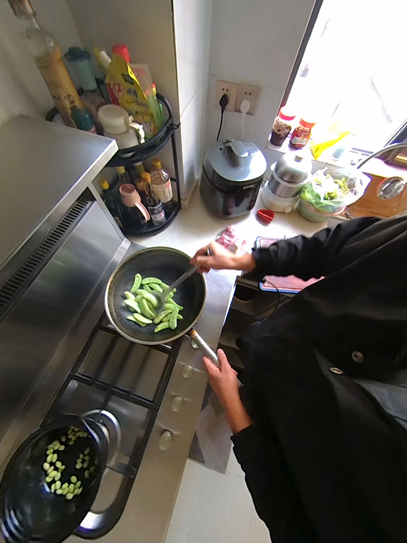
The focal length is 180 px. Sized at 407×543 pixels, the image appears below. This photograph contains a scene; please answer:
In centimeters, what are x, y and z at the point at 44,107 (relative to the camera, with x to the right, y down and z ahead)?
(-37.6, -38.6, 42.1)

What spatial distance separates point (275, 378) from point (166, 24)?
31.66 inches

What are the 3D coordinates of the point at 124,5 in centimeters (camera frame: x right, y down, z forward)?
(-18.7, -63.2, 42.4)

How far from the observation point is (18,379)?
0.702 metres

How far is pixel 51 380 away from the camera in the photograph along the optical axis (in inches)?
28.78

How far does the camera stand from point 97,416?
570 mm

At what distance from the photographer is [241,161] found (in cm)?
71.6

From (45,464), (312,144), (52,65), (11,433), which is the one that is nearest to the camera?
(52,65)

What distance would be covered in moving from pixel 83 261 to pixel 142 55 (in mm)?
745

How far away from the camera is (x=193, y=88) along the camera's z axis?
2.138 feet

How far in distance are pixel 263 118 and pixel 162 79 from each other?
1.767 ft

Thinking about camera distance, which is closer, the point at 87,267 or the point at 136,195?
the point at 136,195

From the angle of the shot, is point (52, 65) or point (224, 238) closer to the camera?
point (52, 65)

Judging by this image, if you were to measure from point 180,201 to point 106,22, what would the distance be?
52.2 centimetres

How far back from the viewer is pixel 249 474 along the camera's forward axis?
13.30 inches

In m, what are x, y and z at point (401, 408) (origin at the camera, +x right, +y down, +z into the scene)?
(0.187, 0.129, 0.169)

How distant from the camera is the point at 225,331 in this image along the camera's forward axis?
1.445 m

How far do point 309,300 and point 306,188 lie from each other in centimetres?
71.3

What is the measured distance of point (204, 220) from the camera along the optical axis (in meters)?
0.911

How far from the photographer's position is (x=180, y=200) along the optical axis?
0.864 m

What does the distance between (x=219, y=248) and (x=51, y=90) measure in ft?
1.712

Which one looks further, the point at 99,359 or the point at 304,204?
the point at 304,204

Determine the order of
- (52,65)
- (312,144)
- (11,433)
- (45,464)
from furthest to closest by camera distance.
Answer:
(312,144)
(11,433)
(45,464)
(52,65)
